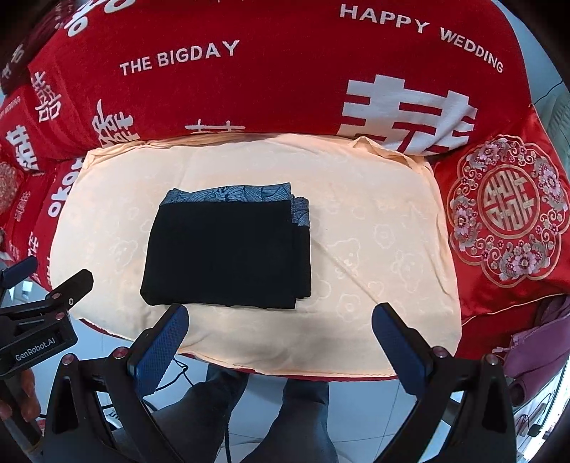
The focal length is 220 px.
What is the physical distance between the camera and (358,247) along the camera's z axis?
1.280 ft

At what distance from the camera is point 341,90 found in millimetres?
347

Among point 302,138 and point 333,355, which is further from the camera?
point 302,138

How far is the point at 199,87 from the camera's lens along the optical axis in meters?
0.37

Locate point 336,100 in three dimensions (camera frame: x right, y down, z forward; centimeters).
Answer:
(11.5, -28.8, 36.6)

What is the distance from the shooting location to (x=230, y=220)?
34.2cm

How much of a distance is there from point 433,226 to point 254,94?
1.558 feet

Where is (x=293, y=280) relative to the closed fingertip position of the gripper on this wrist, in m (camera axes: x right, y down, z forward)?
(0.018, 0.018, 0.186)

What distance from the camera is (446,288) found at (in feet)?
1.13

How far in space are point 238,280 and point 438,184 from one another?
49.4cm

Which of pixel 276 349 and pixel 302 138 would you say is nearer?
pixel 276 349

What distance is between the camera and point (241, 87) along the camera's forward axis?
14.47 inches

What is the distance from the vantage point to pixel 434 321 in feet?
1.10

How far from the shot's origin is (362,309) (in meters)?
0.36

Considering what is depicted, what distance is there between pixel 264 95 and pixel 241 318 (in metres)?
0.44

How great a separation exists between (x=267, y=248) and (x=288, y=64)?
1.147ft

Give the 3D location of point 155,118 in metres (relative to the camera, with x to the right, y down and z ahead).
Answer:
(-0.310, -0.313, 0.422)

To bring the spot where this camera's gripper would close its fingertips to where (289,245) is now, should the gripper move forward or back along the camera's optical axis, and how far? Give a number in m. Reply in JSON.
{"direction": "forward", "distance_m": 0.196}

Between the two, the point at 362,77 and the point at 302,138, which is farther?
the point at 302,138

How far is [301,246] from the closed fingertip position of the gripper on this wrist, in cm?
21.4

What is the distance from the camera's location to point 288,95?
0.37 meters

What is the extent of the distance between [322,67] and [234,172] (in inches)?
11.67

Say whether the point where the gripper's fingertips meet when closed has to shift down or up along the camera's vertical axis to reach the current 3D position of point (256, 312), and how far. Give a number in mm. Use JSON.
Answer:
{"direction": "down", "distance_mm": 83}

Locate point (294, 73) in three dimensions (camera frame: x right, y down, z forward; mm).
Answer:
(29, -328, 331)

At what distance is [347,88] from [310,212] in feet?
0.88
